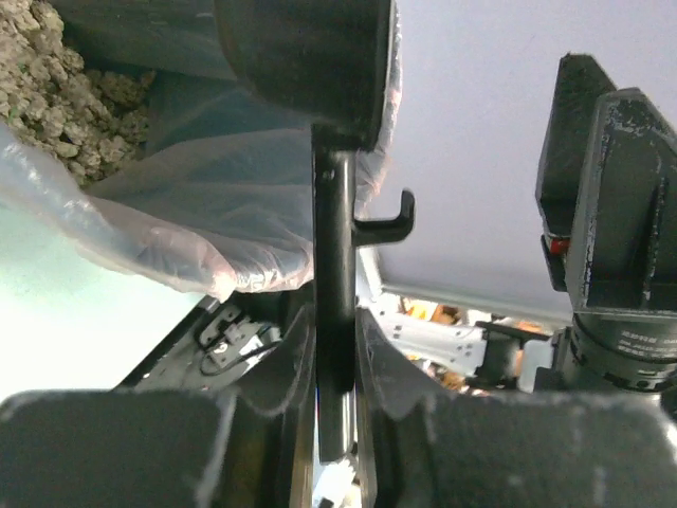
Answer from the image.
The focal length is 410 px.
Relative to the camera, is the surface at 269,17 nearer than the surface at 43,69? Yes or no? yes
Relative to the camera, is the surface at 254,137 nearer than the surface at 59,266? Yes or no? yes
Relative to the camera, is the surface at 342,301 nearer than the surface at 152,235? Yes or no? yes
distance from camera to the surface at 626,338 (meters)? Digits only. 0.207
What distance separates the surface at 342,301 from the surface at 626,338 (meters)? Digits only. 0.173
